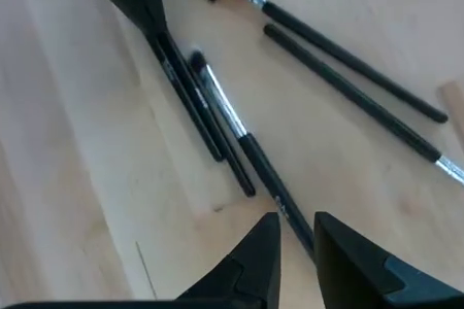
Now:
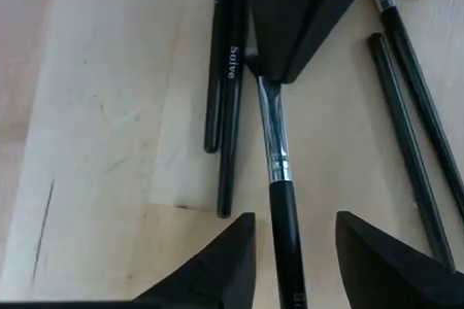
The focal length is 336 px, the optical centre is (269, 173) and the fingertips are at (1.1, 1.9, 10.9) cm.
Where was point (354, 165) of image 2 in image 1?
[313, 119]
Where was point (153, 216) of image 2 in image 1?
[205, 224]
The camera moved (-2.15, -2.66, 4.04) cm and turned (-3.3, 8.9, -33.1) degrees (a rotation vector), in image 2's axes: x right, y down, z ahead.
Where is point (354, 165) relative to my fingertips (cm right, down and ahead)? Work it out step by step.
Match in image 1: (313, 119)
Lens distortion: small
With the camera's turn undone = (313, 119) rotated by (3.3, -8.9, 33.1) degrees = (291, 119)
Disparity in x = 291 - 354 = -63 px
Pixels from centre = 291 - 269 = 22 px
Depth = (focal length * move right - pixels from centre * move ahead) / disparity = (336 * (-2.15) - 22 * 4.04) / (-63) = (-722.4 - 88.88) / (-63) = -811.28 / (-63) = 12.9 cm
Right of the camera = (x - centre x) * depth / focal length = (354 - 269) * 12.9 / 336 = 3.3 cm
Down from the camera = (y - centre y) * depth / focal length = (165 - 173) * 12.9 / 336 = -0.3 cm
From the fingertips = (right, down, depth) - fingertips = (3.3, -0.3, 12.9) - (1.1, 1.9, 10.9) = (2.2, -2.2, 2.0) cm
Between the fingers? no
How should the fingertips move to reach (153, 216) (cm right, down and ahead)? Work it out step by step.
Match in image 1: (205, 224)
Lens distortion: small
With the camera's turn undone = (205, 224) rotated by (3.3, -8.9, 33.1) degrees = (139, 147)
Disparity in y = 147 - 216 = -69 px
Pixels from centre = 147 - 173 = -26 px
Depth = (focal length * move down - pixels from centre * move ahead) / disparity = (336 * (-2.66) - (-26) * 4.04) / (-69) = (-893.76 - (-105.04)) / (-69) = -788.72 / (-69) = 11.4 cm
Right of the camera = (x - centre x) * depth / focal length = (153 - 269) * 11.4 / 336 = -3.9 cm
Down from the camera = (y - centre y) * depth / focal length = (216 - 173) * 11.4 / 336 = 1.5 cm
From the fingertips = (right, down, depth) - fingertips = (-3.9, 1.5, 11.4) - (1.1, 1.9, 10.9) = (-5.0, -0.4, 0.5) cm
Between the fingers? no
